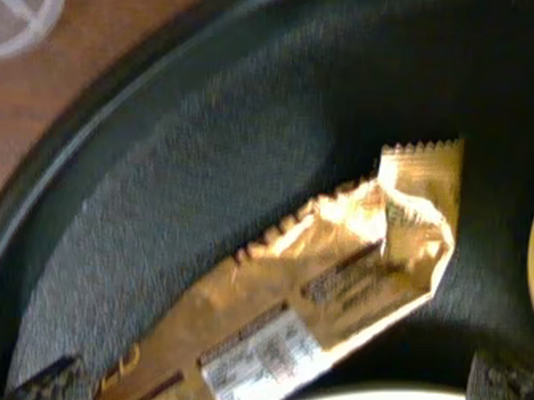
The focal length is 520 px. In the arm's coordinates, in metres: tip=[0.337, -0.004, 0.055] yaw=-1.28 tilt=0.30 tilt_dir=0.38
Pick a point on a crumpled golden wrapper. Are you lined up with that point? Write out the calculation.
Crumpled golden wrapper: pixel (298, 300)
Where the gripper would land: (285, 290)
Error right in the image ~ 0.005 m
Error up in the image ~ -0.002 m
Image right, in the arm's axes = (cos(yaw), sin(yaw)) = (cos(-1.28), sin(-1.28)) = (0.287, -0.958)
Image up, in the arm's axes = (-sin(yaw), cos(yaw)) = (0.958, 0.287)
Move = error right * image right + error up * image up = 0.005 * (0.287, -0.958) + (-0.002) * (0.958, 0.287) = (0.000, -0.005) m
New position = tip + move = (0.337, -0.004) + (0.000, -0.005) = (0.337, -0.009) m
Length of the move = sqrt(0.000**2 + (-0.005)**2) = 0.005 m
Lined up (within 0.02 m)? 0.005 < 0.02, so yes
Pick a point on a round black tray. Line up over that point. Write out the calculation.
Round black tray: pixel (172, 101)
Where the gripper would land: (285, 290)
Error right in the image ~ -0.031 m
Error up in the image ~ 0.052 m
Image right, in the arm's axes = (cos(yaw), sin(yaw)) = (cos(-1.28), sin(-1.28)) = (0.287, -0.958)
Image up, in the arm's axes = (-sin(yaw), cos(yaw)) = (0.958, 0.287)
Move = error right * image right + error up * image up = -0.031 * (0.287, -0.958) + 0.052 * (0.958, 0.287) = (0.041, 0.045) m
New position = tip + move = (0.337, -0.004) + (0.041, 0.045) = (0.378, 0.041) m
Length of the move = sqrt(0.041**2 + 0.045**2) = 0.061 m
Lined up before the move (within 0.02 m)? 0.061 >= 0.02, so no
